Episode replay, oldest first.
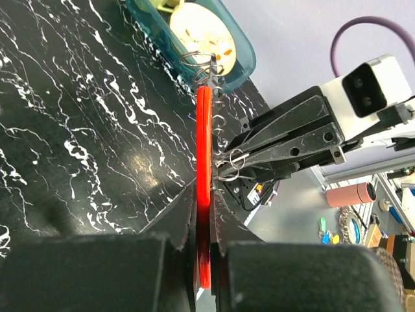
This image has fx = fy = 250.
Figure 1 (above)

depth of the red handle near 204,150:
11cm
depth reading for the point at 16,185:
36cm
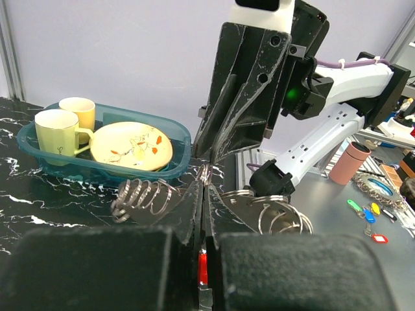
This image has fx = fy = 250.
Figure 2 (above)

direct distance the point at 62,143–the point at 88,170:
8cm
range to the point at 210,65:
73cm
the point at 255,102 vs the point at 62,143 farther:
the point at 62,143
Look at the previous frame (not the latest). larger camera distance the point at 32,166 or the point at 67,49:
the point at 67,49
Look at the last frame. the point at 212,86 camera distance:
21cm
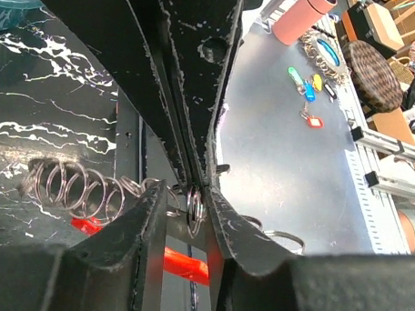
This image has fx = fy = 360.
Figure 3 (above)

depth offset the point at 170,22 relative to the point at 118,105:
-41cm
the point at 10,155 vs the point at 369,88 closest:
the point at 10,155
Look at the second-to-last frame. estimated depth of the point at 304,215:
66cm
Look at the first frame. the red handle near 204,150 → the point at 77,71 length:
46cm
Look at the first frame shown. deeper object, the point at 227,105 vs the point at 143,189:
the point at 227,105
